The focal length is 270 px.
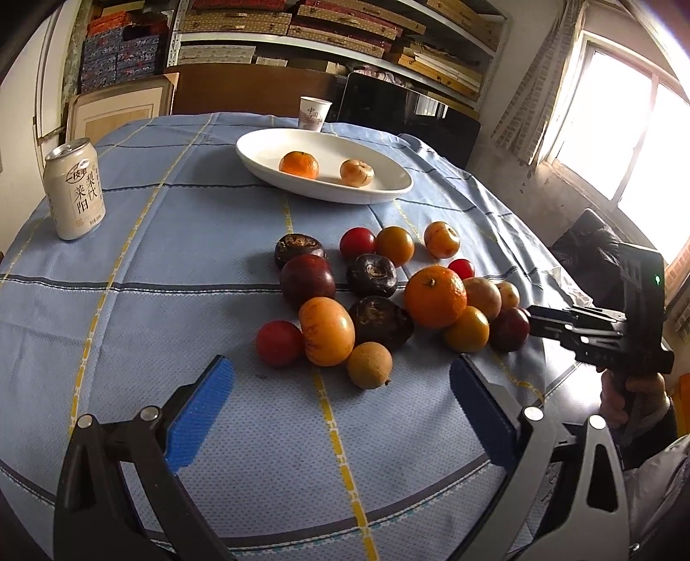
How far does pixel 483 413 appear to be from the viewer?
0.074 m

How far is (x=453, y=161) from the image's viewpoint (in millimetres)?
1529

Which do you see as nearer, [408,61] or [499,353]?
[499,353]

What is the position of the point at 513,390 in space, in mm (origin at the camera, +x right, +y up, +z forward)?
(142, -87, 172)

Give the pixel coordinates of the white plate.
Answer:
[388,190]

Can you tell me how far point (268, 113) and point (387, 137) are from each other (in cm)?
79.7

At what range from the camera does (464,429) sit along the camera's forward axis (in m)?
0.138

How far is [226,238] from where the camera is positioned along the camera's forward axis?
22.0cm

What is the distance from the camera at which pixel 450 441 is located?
129 mm

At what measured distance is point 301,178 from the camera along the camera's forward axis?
0.827 feet

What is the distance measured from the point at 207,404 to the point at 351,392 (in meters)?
0.090

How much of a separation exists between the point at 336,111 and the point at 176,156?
119.6 centimetres

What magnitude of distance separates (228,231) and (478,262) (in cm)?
30.4

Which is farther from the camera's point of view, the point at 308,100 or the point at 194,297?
the point at 308,100

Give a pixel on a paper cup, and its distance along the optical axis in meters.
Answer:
[315, 112], 0.494 meters

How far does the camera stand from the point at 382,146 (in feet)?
2.041

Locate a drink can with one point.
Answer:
(76, 190)

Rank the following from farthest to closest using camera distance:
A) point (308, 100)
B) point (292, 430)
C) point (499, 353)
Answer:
point (308, 100)
point (499, 353)
point (292, 430)

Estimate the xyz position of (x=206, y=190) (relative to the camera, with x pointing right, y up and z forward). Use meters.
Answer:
(-0.156, 0.108, 0.265)

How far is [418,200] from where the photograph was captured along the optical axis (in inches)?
15.84

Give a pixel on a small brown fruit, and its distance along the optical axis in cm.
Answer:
[370, 365], 14.4 cm
